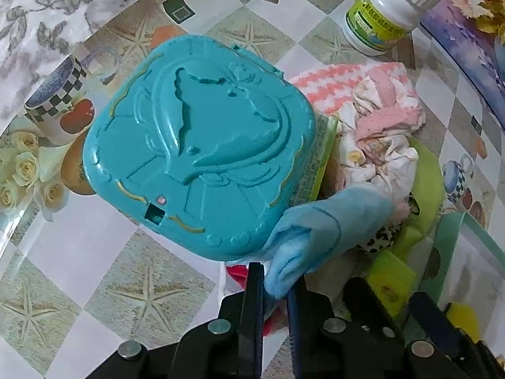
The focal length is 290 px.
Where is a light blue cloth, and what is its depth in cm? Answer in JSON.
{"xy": [326, 224], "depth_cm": 10.2}
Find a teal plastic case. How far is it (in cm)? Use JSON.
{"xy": [198, 152], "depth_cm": 9.6}
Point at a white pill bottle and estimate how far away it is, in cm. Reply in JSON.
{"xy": [389, 9], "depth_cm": 19.5}
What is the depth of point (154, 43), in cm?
18.2
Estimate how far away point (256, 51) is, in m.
0.215
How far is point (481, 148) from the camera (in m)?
0.304
